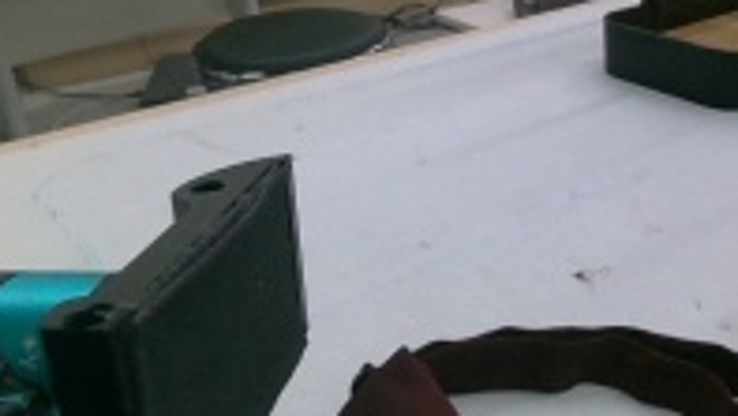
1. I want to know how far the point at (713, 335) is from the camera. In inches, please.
8.9 in.
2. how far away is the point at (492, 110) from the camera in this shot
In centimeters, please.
39.5 cm.
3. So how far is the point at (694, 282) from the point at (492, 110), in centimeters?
16.9 cm.
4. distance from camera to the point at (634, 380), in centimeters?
20.7 cm.
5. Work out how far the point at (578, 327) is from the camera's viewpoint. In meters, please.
0.215 m.
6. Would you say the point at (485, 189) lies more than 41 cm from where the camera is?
No.
